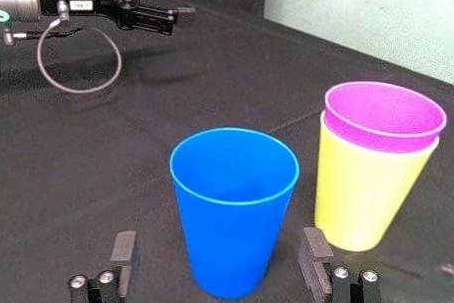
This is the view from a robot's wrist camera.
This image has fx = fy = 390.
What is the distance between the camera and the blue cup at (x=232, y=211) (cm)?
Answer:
~17.0 centimeters
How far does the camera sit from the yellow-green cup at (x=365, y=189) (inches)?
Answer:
~8.4 inches
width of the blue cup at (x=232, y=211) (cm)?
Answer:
~5.5 centimeters
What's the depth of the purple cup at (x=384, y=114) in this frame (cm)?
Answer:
~24.4 centimeters
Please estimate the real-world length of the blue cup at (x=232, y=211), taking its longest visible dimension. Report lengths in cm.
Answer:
~9.0 centimeters
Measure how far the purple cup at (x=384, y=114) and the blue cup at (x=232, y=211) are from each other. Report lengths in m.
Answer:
~0.135 meters
